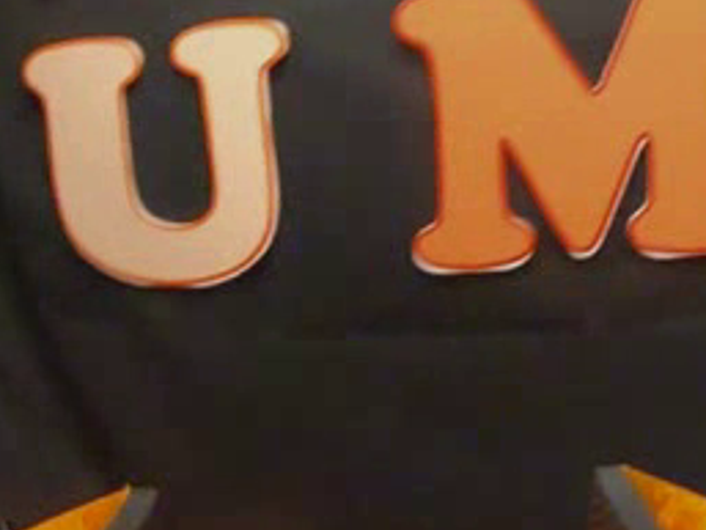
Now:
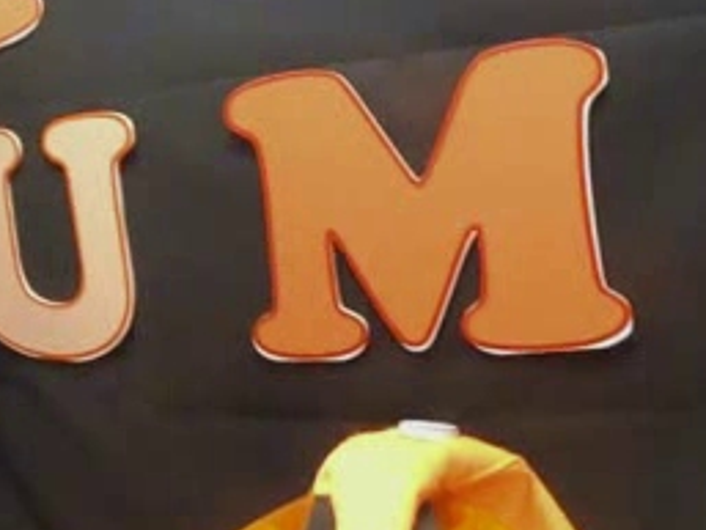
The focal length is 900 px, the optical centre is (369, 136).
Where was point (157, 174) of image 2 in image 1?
[300, 86]
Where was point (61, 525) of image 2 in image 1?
[143, 469]
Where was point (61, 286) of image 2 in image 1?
[186, 206]
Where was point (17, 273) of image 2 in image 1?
[130, 193]
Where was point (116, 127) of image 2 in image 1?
[267, 34]
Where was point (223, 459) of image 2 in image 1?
[362, 384]
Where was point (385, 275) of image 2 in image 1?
[556, 183]
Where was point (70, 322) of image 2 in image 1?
[194, 244]
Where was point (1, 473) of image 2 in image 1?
[86, 411]
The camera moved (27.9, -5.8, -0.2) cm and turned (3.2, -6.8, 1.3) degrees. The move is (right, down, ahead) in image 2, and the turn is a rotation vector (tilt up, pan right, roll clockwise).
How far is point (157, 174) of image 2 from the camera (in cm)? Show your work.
In image 1: (300, 86)
Lens distortion: too large to triangulate
Depth by eye ≈ 96.8 cm
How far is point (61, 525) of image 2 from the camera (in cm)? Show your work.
In image 1: (143, 469)
Lens distortion: too large to triangulate
Depth by eye ≈ 103.0 cm
